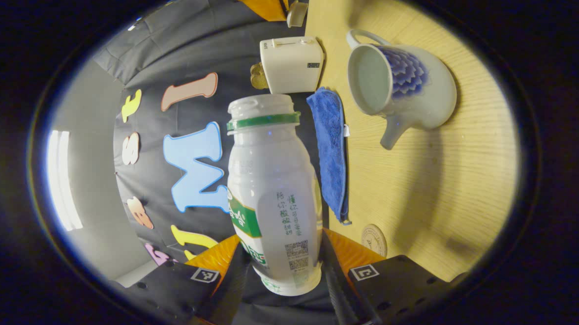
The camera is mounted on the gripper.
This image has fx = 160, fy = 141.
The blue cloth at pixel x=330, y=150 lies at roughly 37.2 centimeters from the camera.
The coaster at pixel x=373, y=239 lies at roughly 24.3 centimeters from the camera.
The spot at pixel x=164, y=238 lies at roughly 60.6 centimeters from the camera.
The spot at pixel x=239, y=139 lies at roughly 7.9 centimeters from the camera.
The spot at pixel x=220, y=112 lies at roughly 52.8 centimeters from the camera.
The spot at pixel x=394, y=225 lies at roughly 18.3 centimeters from the camera.
